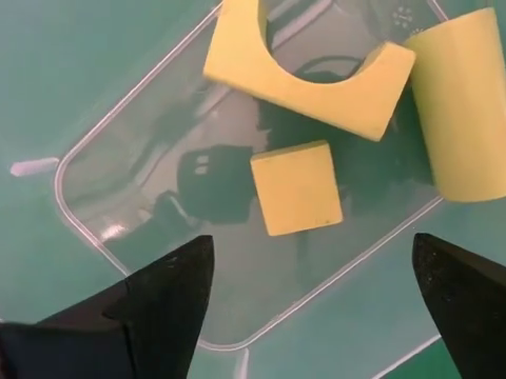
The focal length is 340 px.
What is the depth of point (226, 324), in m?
0.161
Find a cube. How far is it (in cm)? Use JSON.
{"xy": [296, 190], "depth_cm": 12.9}
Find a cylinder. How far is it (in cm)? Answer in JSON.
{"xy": [468, 105], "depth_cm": 10.7}
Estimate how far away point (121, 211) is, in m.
0.150
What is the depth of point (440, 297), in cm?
8.9
